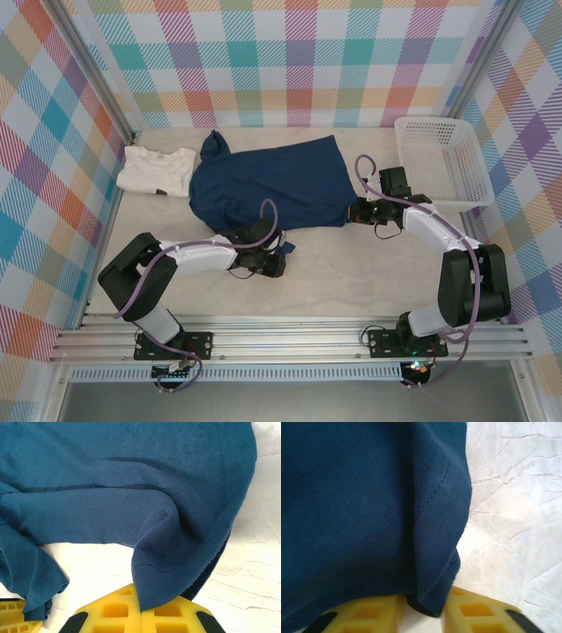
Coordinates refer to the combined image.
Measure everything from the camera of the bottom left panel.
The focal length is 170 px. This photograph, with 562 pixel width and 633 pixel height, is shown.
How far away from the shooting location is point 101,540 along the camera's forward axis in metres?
0.22

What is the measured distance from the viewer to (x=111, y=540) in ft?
0.69

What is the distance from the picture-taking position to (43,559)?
10.36 inches

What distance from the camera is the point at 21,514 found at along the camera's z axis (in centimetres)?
28.1

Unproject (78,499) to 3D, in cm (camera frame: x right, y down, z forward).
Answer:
(-7.9, -3.7, 22.5)

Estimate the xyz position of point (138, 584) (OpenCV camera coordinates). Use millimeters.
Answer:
(0, 26, 78)

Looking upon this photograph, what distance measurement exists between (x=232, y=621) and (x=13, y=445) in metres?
0.42

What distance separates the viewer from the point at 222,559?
0.513 ft

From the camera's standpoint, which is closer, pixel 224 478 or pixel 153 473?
pixel 224 478

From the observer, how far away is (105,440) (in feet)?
0.72

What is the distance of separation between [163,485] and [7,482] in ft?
1.00

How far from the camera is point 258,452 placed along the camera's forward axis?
14.5 cm

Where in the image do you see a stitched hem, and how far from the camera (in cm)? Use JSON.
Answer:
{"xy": [162, 584], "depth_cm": 7.7}

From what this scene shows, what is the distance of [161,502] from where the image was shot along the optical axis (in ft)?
0.55

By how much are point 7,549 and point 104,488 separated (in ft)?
0.65

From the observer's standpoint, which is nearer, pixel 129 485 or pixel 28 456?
pixel 129 485

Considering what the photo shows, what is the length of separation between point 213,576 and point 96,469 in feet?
0.59

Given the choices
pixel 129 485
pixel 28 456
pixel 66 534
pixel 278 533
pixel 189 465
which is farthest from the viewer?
pixel 28 456
